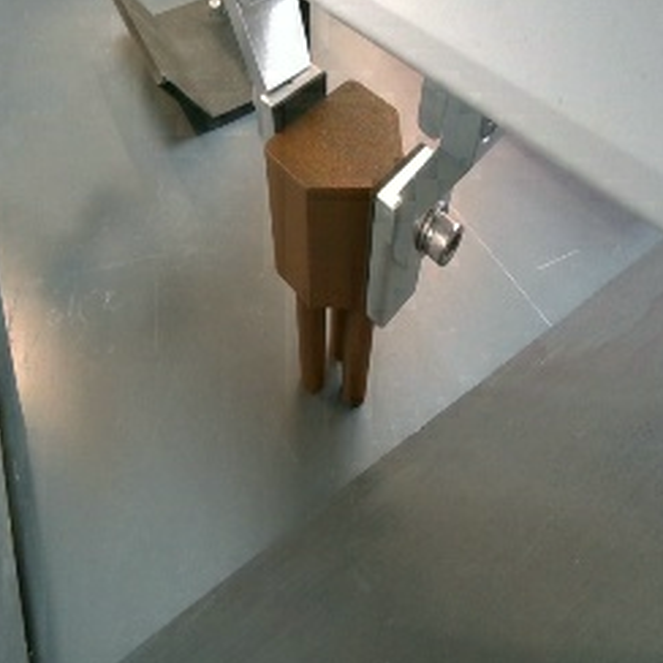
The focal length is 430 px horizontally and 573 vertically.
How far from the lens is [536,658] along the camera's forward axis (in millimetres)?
89

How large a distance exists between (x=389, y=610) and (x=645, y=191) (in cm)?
9.4

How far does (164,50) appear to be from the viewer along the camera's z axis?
290 millimetres

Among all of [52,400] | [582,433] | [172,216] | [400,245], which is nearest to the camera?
[400,245]

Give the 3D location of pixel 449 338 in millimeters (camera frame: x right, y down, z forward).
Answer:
(60, 3, 219)

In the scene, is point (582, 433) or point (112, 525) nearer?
point (582, 433)

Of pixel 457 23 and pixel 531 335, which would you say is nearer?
pixel 457 23

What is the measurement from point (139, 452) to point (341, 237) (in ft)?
0.407

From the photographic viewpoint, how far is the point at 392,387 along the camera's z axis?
20.6 cm

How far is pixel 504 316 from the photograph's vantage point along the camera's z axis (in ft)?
0.741

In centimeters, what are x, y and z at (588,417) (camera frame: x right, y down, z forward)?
(8.7, 2.2, 14.5)

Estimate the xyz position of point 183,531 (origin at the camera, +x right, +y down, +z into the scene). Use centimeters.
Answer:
(-6.1, 6.2, 17.3)

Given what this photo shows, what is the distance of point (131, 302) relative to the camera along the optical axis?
22.2 cm

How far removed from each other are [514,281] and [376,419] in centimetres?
10.3

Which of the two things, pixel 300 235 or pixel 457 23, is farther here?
pixel 300 235

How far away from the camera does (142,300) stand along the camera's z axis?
0.731 feet

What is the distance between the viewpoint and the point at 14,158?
268 mm

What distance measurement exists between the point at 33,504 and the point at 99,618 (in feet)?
0.163

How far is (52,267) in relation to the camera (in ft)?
0.755

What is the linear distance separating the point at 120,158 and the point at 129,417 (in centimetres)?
14.3

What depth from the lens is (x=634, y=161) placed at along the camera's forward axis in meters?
0.064

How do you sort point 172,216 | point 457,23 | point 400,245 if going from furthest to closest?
point 172,216, point 400,245, point 457,23

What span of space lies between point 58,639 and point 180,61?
0.280 m
